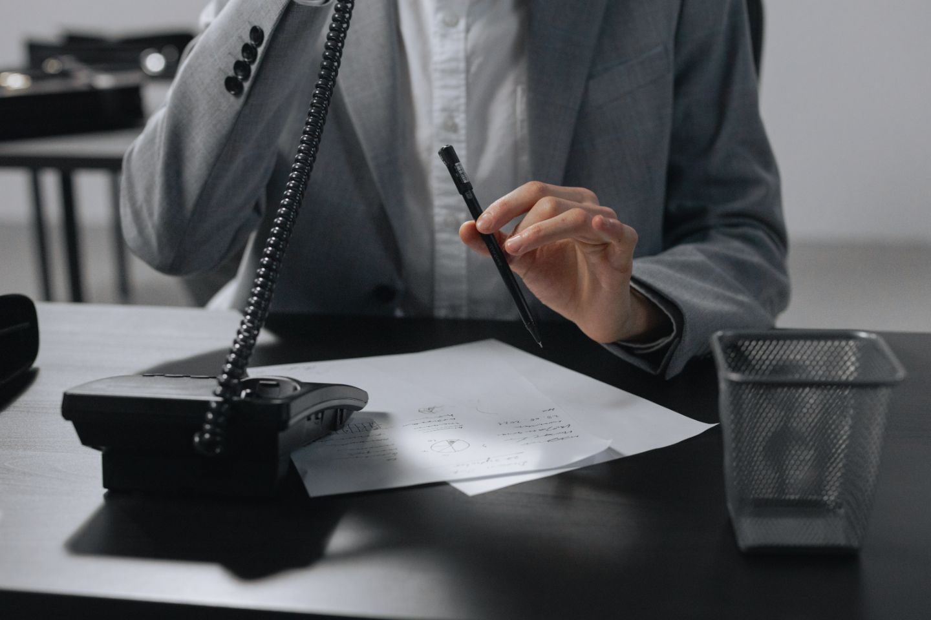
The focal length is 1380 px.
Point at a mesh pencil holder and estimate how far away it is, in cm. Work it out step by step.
Position in the image: (803, 434)
Edge pixels: (795, 549), (808, 330)
Size in the image = sqrt((808 - 795)**2 + (549 - 330)**2) = 219 px
True size ~ 10.0 cm
Depth = focal length * true size / size in the image = 1380 * 10.0 / 219 = 63.0 cm
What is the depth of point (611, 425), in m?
0.75
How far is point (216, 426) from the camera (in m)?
0.64
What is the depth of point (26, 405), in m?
0.78
